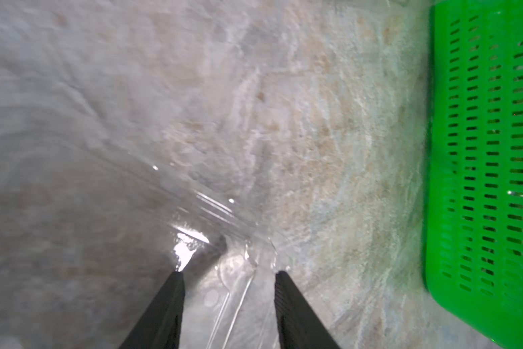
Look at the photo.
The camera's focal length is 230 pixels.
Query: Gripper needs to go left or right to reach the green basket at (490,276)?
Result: right
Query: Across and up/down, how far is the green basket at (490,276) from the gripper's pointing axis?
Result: 191 mm to the right; 62 mm down
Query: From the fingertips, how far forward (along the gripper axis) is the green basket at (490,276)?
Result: 46 mm
